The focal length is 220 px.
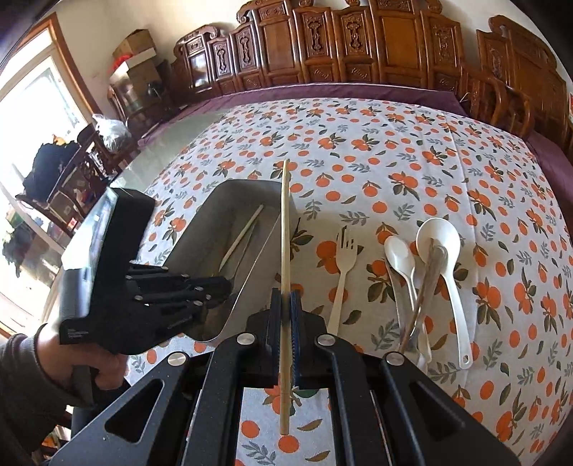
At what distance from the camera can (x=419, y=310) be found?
7.24 inches

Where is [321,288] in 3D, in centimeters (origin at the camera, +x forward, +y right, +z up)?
(24.0, 4.0, -5.1)

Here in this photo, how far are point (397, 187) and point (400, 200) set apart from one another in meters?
0.03

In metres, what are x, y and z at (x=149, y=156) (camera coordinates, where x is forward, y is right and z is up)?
(0.663, -0.505, 0.317)

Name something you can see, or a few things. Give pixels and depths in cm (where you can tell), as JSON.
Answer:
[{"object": "white plastic fork", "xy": [344, 265], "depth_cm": 24.6}, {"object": "bamboo chopstick", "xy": [285, 229]}]

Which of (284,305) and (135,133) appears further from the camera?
(135,133)

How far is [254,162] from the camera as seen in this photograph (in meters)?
0.42

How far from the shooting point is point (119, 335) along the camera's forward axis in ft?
0.35

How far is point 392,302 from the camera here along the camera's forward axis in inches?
8.24

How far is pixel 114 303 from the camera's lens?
4.25 inches

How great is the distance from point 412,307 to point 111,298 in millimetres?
262

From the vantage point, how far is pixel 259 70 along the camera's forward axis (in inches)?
43.62

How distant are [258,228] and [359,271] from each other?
15.0 centimetres

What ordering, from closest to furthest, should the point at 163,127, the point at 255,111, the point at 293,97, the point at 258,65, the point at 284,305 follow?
the point at 284,305
the point at 255,111
the point at 293,97
the point at 258,65
the point at 163,127

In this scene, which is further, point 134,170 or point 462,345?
point 134,170

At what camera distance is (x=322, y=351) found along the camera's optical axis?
7.5 centimetres

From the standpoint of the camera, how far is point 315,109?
0.52 m

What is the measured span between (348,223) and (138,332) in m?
0.26
